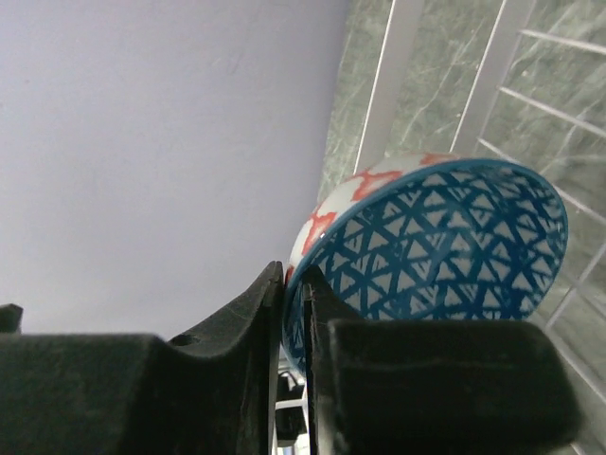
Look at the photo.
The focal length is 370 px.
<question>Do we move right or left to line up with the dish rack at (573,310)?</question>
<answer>right</answer>
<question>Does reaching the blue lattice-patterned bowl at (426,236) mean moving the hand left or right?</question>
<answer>right</answer>
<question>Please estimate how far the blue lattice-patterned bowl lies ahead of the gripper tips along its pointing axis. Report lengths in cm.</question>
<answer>2.8</answer>
